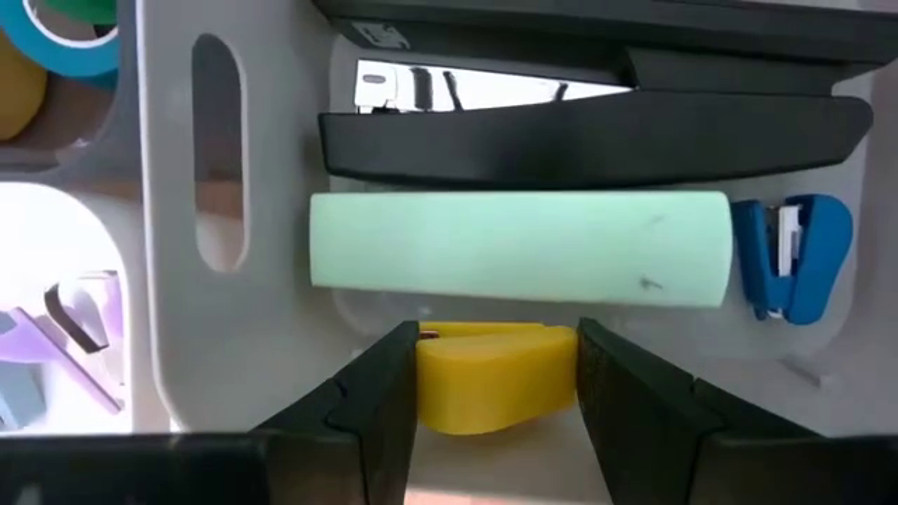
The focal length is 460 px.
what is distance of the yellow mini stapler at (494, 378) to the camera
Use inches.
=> 3.5 in.
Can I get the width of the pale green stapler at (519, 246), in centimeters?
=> 2.7 cm.
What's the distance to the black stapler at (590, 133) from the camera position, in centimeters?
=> 12.8 cm.
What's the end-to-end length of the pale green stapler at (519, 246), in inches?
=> 4.4 in.
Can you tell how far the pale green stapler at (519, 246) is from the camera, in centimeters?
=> 11.7 cm.
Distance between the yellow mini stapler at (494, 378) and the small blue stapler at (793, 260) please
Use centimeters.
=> 10.8 cm.
